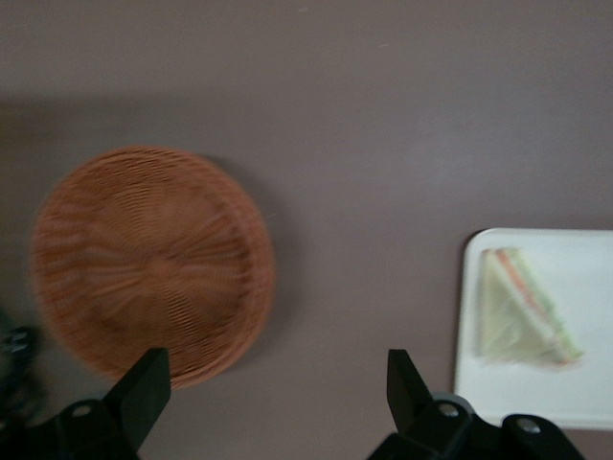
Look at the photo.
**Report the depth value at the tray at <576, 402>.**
Approximately 496 mm

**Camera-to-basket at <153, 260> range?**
Approximately 479 mm

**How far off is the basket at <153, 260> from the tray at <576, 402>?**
Approximately 591 mm

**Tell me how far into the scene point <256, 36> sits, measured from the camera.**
Approximately 456 mm

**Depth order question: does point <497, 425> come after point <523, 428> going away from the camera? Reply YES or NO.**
YES

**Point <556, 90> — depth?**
Approximately 455 mm

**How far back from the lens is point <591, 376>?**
Approximately 492 mm

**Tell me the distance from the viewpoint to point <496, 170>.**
Approximately 467 mm

